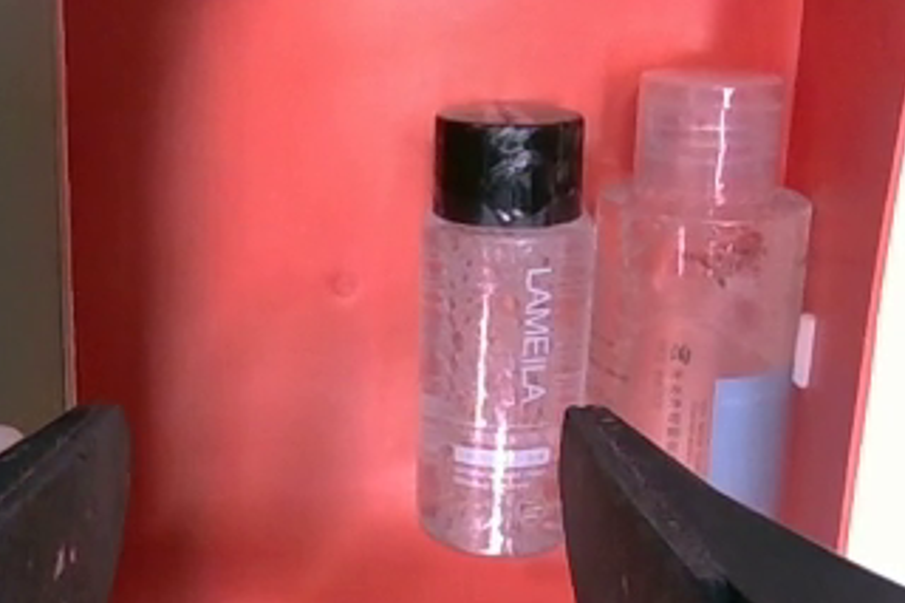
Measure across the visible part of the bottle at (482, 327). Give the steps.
True size ≈ 3.3 cm
Edges: (423, 326), (587, 330)
Size in the image = √((587 − 423)² + (330 − 326)²) = 164 px
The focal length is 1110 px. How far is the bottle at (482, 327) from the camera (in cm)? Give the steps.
Depth = focal length × true size ÷ size in the image = 1110 × 3.3 ÷ 164 = 22.3 cm
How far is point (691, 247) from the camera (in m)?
0.209
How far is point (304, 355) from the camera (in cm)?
25.7
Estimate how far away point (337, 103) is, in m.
0.241
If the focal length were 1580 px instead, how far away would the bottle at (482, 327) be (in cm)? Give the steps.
Depth = focal length × true size ÷ size in the image = 1580 × 3.3 ÷ 164 = 31.8 cm
